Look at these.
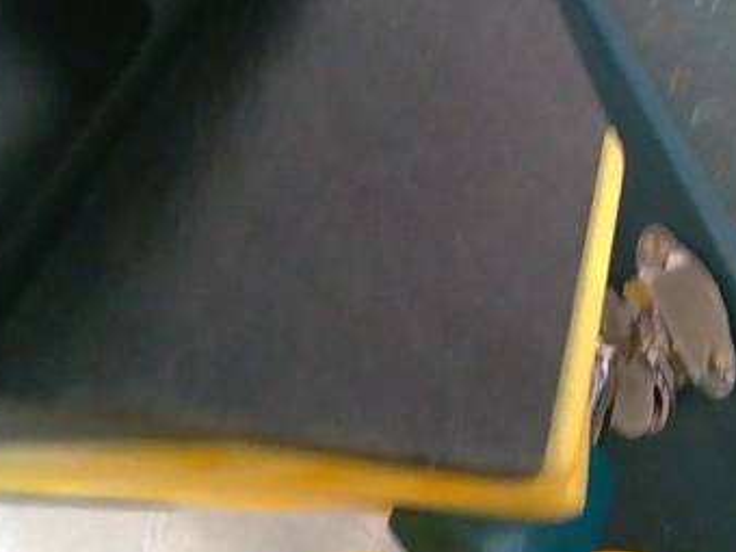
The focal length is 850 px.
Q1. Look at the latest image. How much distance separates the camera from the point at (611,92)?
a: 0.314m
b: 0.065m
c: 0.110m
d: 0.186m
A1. c: 0.110m

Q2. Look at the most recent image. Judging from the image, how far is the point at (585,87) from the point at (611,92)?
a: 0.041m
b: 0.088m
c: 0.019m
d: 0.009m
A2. a: 0.041m

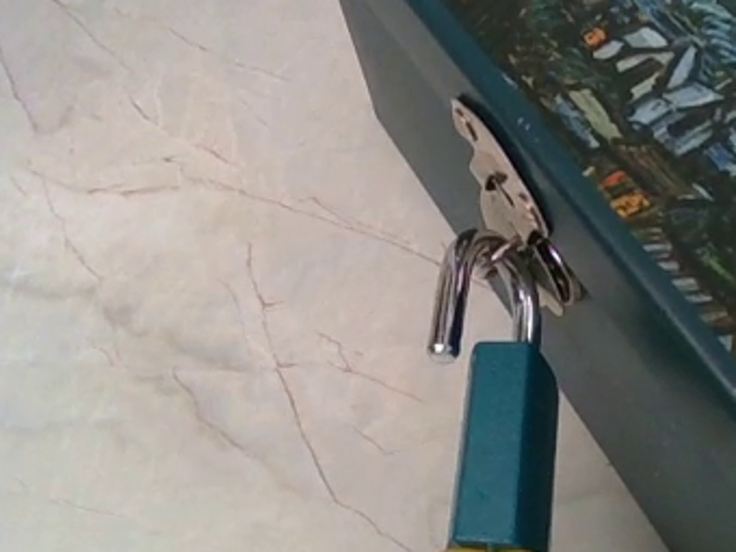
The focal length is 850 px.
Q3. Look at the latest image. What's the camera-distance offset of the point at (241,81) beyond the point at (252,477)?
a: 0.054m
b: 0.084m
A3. a: 0.054m

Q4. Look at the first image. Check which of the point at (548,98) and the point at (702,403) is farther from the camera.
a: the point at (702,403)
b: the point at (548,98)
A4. a: the point at (702,403)

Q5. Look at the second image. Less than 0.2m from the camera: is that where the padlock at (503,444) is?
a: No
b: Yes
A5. b: Yes

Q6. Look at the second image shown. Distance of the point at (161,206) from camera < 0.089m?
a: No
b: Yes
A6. a: No

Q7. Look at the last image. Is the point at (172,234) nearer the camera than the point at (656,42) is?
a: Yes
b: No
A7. b: No

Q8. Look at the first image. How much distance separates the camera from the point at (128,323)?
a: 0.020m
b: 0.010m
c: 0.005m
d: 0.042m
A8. d: 0.042m

